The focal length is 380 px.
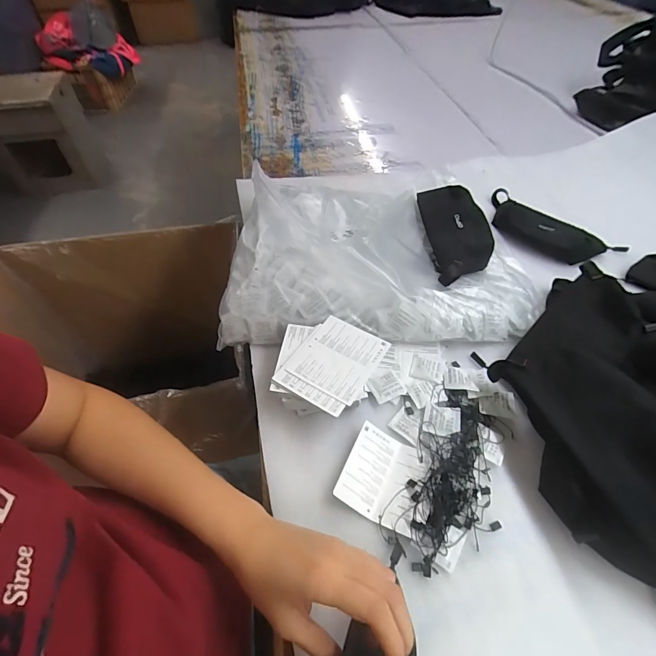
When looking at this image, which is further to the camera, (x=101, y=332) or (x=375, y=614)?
(x=101, y=332)

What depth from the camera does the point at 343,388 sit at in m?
0.43

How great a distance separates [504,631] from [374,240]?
0.44 meters

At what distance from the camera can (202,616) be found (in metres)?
0.27

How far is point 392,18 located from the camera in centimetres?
159.4

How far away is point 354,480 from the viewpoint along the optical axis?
397 millimetres

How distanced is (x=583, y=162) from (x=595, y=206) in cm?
11.2

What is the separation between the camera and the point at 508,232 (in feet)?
2.14

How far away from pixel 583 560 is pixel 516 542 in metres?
0.06

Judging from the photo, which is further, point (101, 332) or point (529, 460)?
point (101, 332)

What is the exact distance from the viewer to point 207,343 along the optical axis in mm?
1223

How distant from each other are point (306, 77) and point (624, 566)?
1.39 meters

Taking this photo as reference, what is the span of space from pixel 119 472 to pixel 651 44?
1.46 m

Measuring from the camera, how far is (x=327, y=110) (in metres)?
1.08

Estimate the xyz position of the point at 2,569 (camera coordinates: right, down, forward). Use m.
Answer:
(-0.155, 0.115, 0.180)

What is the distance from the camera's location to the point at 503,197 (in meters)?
0.74

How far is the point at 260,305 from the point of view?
0.51 metres

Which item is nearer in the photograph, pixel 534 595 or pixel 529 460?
pixel 534 595

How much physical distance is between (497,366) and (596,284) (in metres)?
0.18

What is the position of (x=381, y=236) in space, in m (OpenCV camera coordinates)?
(0.076, -0.132, 0.540)

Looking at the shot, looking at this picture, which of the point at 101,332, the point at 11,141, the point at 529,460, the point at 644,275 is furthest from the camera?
the point at 11,141

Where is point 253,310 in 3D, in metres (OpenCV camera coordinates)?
(-0.102, -0.023, 0.515)

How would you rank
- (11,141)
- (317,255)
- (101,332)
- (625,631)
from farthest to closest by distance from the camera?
(11,141) > (101,332) > (317,255) > (625,631)
